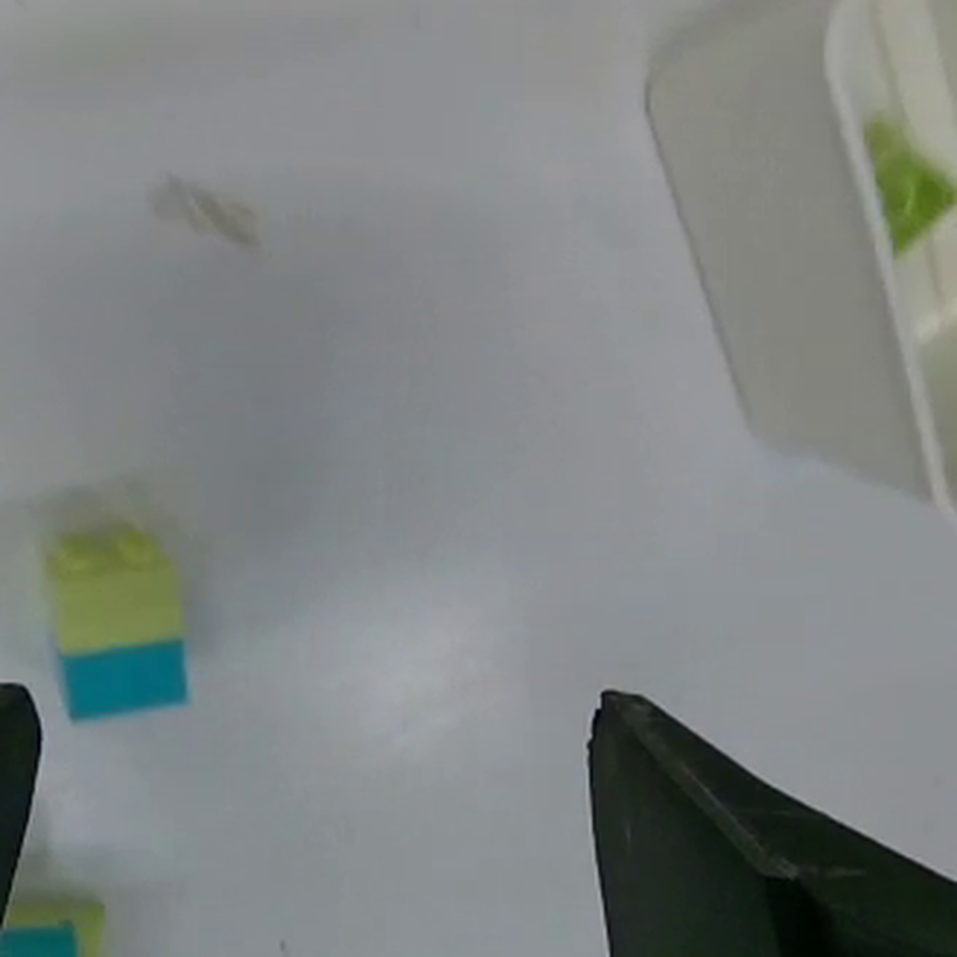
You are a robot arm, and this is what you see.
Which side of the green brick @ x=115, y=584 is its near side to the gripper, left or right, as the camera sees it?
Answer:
Right
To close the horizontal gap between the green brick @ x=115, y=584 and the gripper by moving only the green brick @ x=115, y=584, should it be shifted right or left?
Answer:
Right
